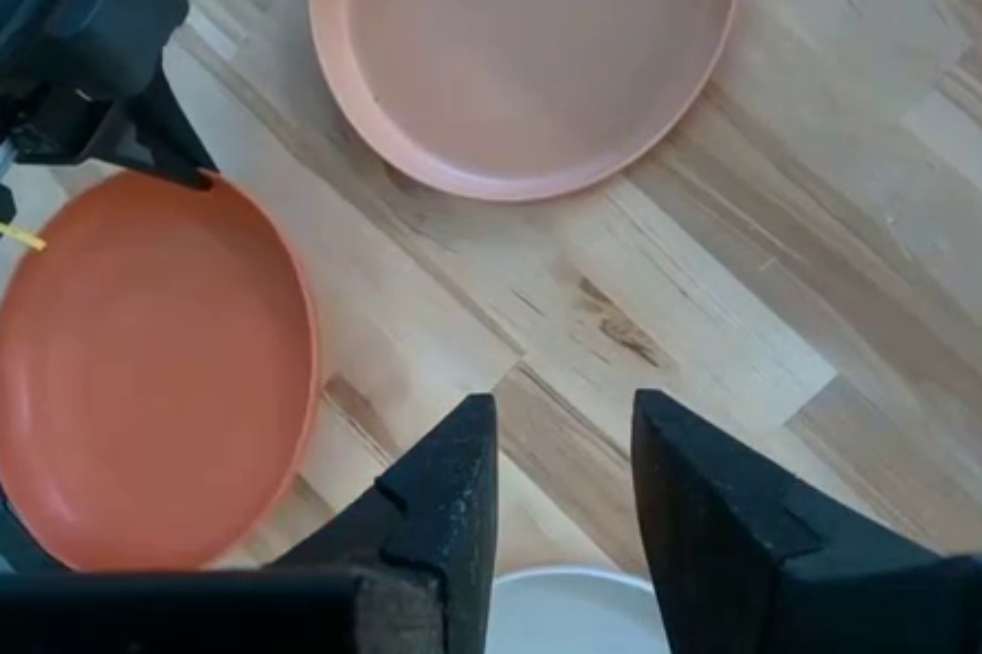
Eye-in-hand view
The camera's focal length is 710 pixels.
fingers to the orange-red plate @ (x=157, y=365) how far
(Unit: centimeters) A rough figure will do. Format: JSON

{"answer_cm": 31}

what in-plane offset gets the end effector aligned with the tan plate @ (x=521, y=23) in the wrist cam view
(Unit: centimeters) A rough figure will do. Format: JSON Positive means right and down.

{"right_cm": 0, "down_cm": -6}

how far do I still have to push forward to be even with the tan plate @ (x=521, y=23)
(Unit: centimeters) A rough figure will do. Format: JSON

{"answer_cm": 25}

